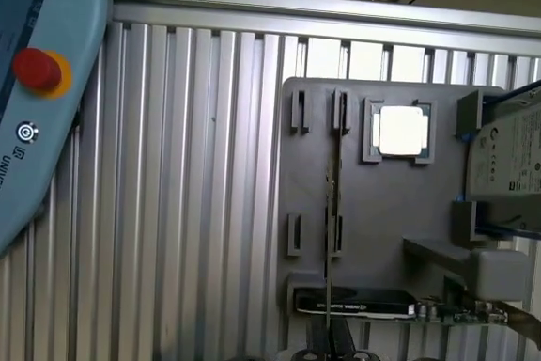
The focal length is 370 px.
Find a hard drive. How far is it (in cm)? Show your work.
Location: (527, 151)
Opposite edges: (531, 89), (531, 235)
Size in pixels = 235 − 89 = 146 px
Actual size ≈ 10.2 cm
Depth = focal length × actual size / size in pixels = 370 × 10.2 / 146 = 25.8 cm
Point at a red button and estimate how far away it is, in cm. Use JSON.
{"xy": [36, 69], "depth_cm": 27.1}
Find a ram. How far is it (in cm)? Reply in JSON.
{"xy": [330, 227], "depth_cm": 32.5}
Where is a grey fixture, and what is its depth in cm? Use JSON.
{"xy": [371, 217], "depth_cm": 34.2}
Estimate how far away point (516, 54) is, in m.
0.35
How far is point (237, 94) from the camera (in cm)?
33.8
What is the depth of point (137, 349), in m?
0.35
